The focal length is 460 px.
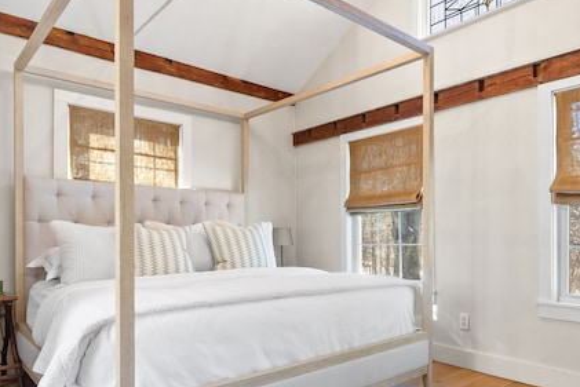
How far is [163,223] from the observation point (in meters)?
3.74

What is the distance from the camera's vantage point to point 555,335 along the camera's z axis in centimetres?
277

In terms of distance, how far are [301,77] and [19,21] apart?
243 cm

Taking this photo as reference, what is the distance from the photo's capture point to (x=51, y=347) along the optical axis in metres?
2.00

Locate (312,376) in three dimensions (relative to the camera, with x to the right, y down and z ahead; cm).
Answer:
(11, 87, 213)

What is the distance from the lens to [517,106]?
10.1ft

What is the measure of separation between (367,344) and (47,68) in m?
3.02

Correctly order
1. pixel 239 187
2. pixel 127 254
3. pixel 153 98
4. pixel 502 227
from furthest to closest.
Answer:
pixel 239 187 > pixel 153 98 > pixel 502 227 > pixel 127 254

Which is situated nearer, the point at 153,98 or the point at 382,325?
the point at 382,325

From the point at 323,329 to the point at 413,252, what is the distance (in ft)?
6.06

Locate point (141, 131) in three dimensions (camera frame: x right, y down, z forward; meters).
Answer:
(-1.24, -0.51, 4.03)

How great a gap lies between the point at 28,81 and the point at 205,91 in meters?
1.42

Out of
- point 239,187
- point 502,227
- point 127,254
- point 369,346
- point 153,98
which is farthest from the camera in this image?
point 239,187

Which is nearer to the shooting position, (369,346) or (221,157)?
(369,346)

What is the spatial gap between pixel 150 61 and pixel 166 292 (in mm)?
2604

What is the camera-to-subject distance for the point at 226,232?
3547 millimetres

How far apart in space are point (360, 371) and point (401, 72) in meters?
2.57

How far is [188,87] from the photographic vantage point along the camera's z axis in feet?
14.1

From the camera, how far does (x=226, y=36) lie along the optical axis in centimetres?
419

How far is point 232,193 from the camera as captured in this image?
437 centimetres

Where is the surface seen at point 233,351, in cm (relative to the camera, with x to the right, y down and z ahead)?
(-23, 66, 191)

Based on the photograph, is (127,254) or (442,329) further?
(442,329)

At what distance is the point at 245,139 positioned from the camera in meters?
4.50
